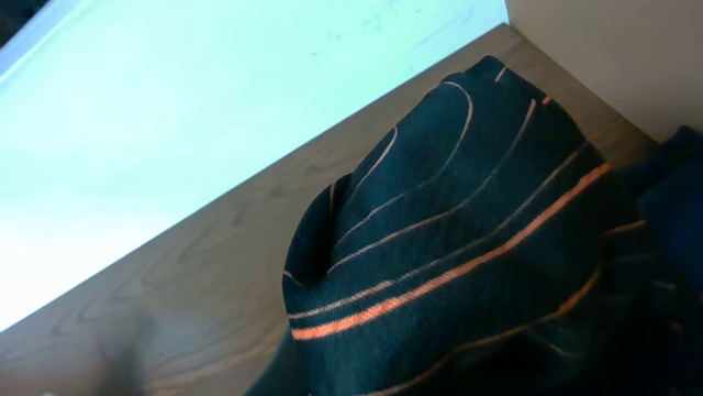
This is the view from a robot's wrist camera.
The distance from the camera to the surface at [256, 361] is 46 centimetres.
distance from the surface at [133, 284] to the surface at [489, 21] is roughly 81 centimetres
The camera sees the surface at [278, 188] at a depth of 63 centimetres.
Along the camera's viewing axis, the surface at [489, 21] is 56 centimetres out.
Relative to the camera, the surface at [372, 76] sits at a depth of 59 centimetres.
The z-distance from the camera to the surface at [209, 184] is 69 centimetres.
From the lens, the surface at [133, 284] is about 71 centimetres away.
